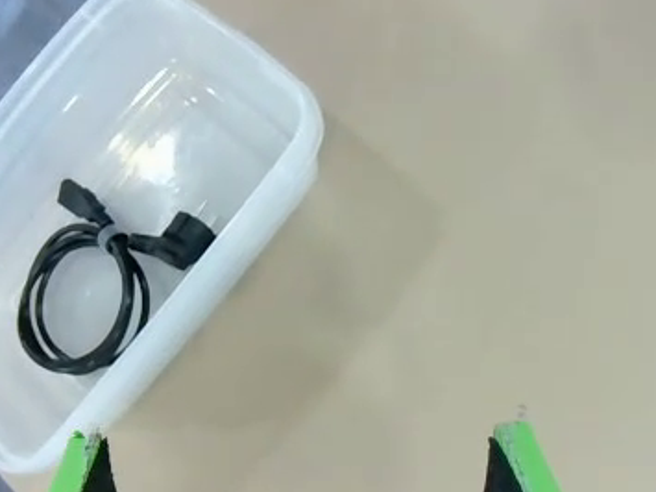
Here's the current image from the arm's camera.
What's the range from the camera to the spot at pixel (603,404)? Report lengths in cm.
Approx. 45.0 centimetres.

Compute the depth of the spot at pixel (150,283) in camera coordinates. Report lengths in cm.
Approx. 51.7 centimetres.

Calculate the distance from the spot at pixel (248,84) to the spot at pixel (446,267). Report lengths in cm.
Approx. 19.5 centimetres.

How far back from the lens is the spot at pixel (19,372)? Report lengths in cm.
Approx. 51.5 centimetres.

I'd like the distance from the camera to the spot at pixel (446,267). Report lengths in cm.
Approx. 48.9 centimetres.

Looking at this photo, what's the depth of the spot at pixel (248,84)? Report lengths in cm.
Approx. 46.8 centimetres.

Tell me the distance between the spot at pixel (19,372) and the spot at pixel (254,398). Report lengths in cm.
Approx. 20.4 centimetres.

Need depth of the spot at pixel (579,337) from the camera. Report lengths in cm.
Approx. 46.2 centimetres.

